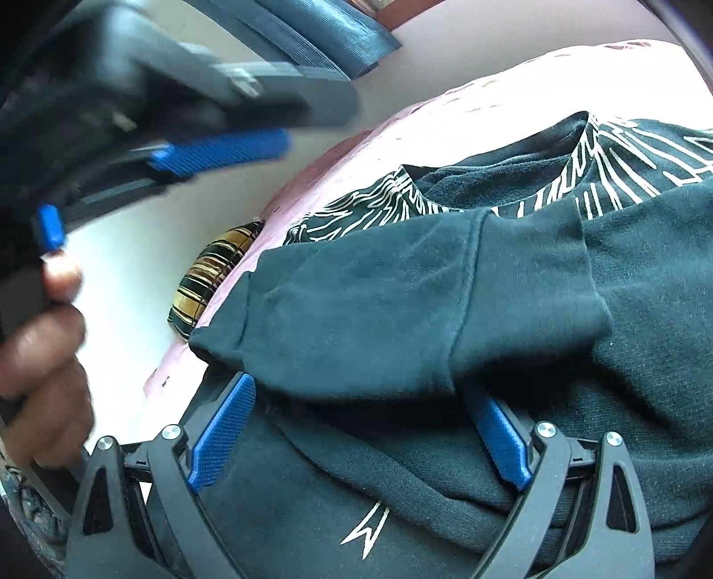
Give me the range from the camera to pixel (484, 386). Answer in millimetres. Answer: About 90 millimetres.
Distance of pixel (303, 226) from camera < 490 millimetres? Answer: yes
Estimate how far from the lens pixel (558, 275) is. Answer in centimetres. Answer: Roughly 8.7 centimetres from the viewpoint.
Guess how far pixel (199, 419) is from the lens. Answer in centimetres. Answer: Its depth is about 7.5 centimetres.
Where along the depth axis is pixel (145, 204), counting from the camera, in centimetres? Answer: Around 78.7 centimetres.
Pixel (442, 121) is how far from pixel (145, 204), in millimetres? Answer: It comes to 1073 millimetres.
